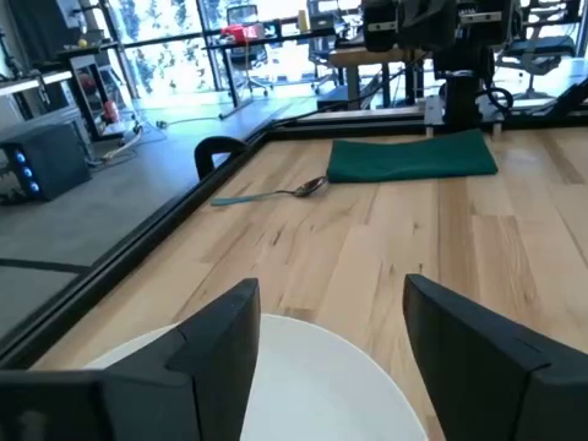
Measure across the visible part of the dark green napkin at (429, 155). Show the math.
Real size ≈ 22.7 cm
Edges: (330, 162), (489, 151)
Size in the image = √((489 - 330)² + (162 - 151)²) = 159 px
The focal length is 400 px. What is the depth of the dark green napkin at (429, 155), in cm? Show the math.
Depth = focal length · real size / size in the image = 400 · 22.7 / 159 = 57.1 cm
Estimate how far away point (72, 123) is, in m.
3.522
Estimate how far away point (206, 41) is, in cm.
467.7
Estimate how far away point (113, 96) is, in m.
4.710
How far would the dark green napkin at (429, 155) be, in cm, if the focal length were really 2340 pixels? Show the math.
Depth = focal length · real size / size in the image = 2340 · 22.7 / 159 = 334.1 cm
